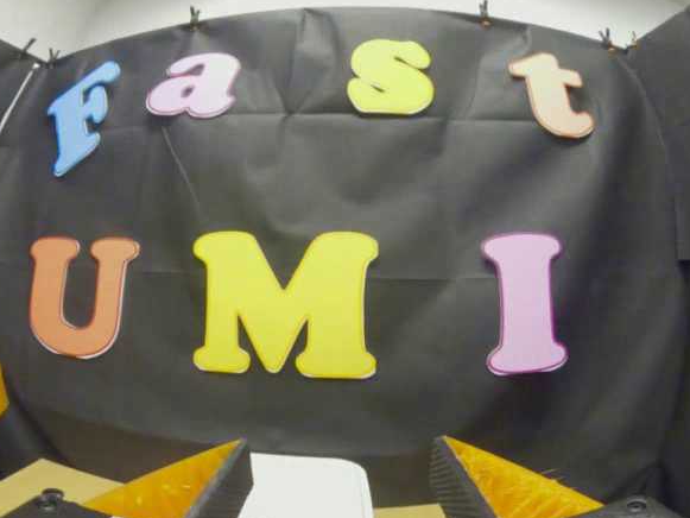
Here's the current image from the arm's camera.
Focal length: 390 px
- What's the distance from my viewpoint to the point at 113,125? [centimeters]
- About 73.9 centimeters from the camera.
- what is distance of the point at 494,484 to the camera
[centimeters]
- It's 9.5 centimeters away.
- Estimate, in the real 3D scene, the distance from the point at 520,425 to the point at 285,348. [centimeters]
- My estimate is 49.7 centimeters.
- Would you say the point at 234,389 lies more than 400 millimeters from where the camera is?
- Yep.
